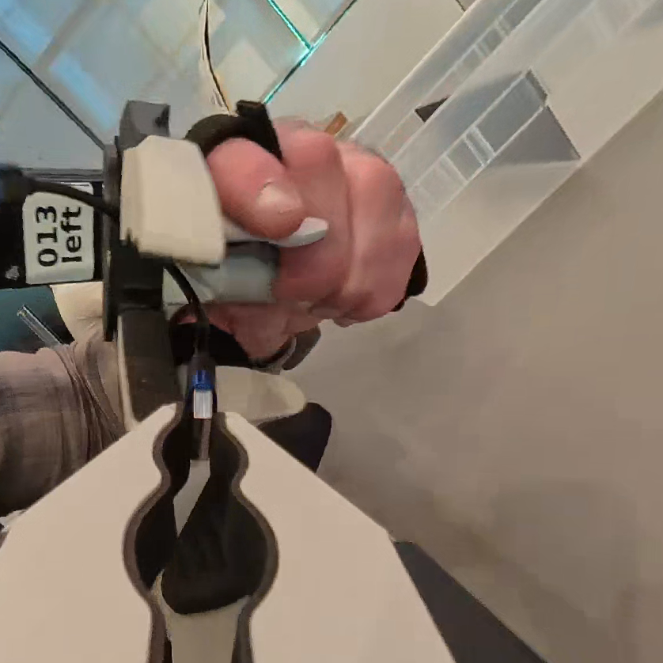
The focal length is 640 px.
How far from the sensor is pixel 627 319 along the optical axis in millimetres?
350

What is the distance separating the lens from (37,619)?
68mm

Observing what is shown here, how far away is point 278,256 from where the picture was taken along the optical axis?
233mm

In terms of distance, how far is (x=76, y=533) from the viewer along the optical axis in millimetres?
85

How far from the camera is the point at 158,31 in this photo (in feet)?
16.370

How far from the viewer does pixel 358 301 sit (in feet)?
0.832

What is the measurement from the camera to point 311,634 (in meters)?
0.074

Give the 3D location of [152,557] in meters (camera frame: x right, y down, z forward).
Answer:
(-0.029, 0.037, 0.095)

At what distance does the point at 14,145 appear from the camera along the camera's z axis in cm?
480.1

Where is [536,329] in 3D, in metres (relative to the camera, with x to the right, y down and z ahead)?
(0.108, 0.006, 0.396)

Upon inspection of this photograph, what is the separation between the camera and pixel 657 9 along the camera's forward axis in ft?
1.655
